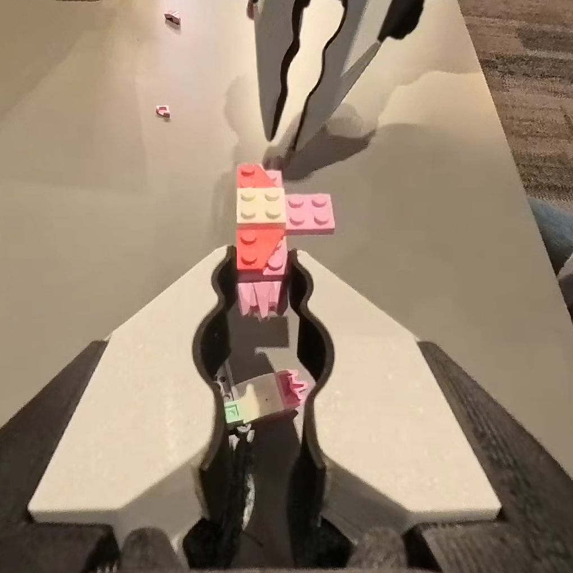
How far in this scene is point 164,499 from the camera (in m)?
0.064

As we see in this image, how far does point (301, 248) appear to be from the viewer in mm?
236

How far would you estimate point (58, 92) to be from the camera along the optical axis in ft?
0.934

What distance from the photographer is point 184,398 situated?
80 mm

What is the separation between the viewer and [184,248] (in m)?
0.226

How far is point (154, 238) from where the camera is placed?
22.8 cm

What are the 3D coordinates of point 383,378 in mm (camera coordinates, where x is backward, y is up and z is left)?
(-87, -18, -18)

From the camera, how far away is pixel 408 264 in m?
0.239

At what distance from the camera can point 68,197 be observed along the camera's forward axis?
0.776ft

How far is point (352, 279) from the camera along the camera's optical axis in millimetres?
229
